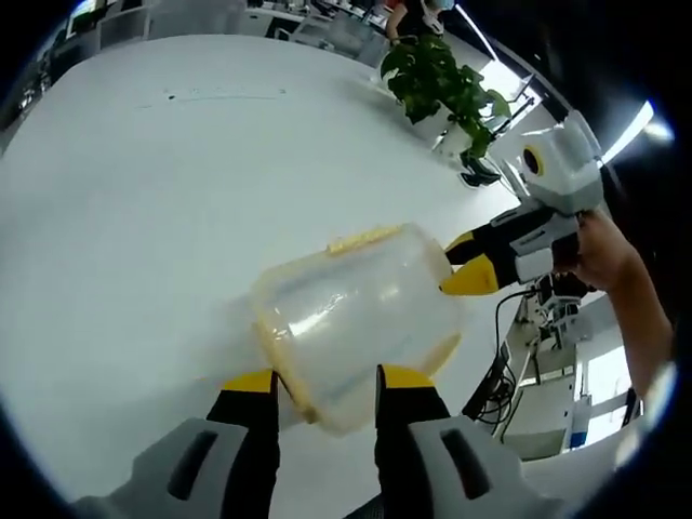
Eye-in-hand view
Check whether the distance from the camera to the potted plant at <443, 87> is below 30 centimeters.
No.
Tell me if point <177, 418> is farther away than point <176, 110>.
No.
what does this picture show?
a fisheye view of two yellow-tipped grippers at a clear plastic container on a white table, with a plant and an office-like room in the background.
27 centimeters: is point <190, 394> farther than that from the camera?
No.
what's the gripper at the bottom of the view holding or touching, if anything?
the edge of a clear plastic container, it looks like
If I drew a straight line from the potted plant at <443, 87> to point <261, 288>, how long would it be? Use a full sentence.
The segment joining the potted plant at <443, 87> and point <261, 288> has a length of 56.9 centimeters.
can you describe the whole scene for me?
a clear plastic container with yellow edges sits on a white table, with black and grey gripper fingers with yellow tips reaching in from the bottom. on the right, someone's hand is holding another gripper device against the container. a leafy green plant stands near the table's far edge, with an office-like room behind it.
